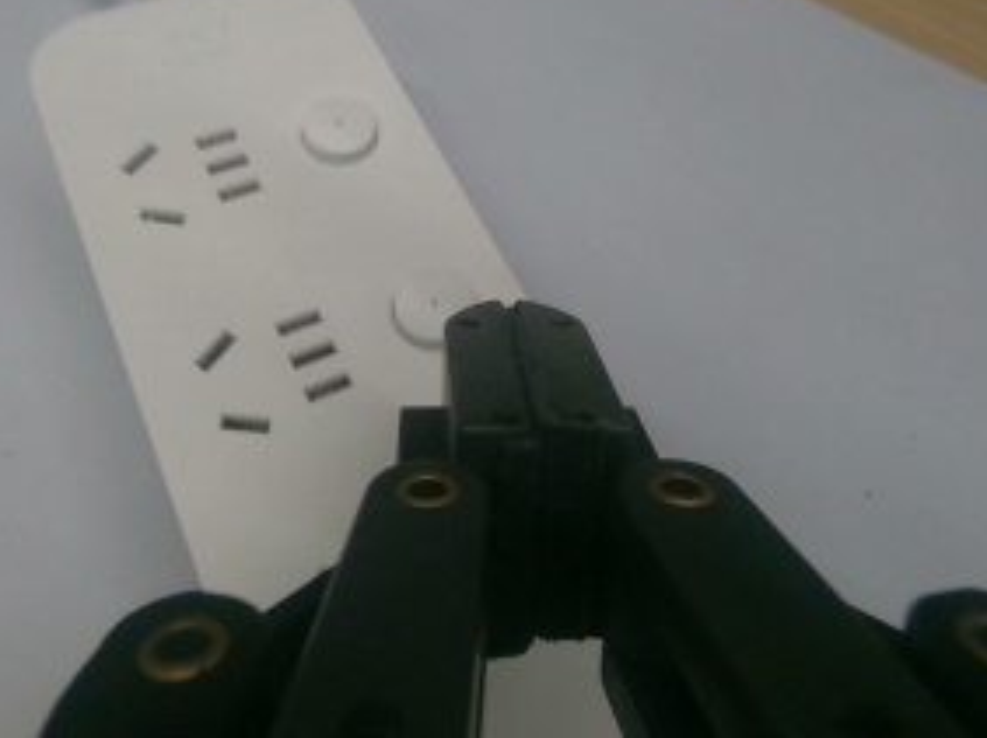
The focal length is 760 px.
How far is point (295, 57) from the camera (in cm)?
15.0
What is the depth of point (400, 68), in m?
0.193
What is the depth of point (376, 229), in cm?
13.6
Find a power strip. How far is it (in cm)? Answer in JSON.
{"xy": [211, 250], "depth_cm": 12.9}
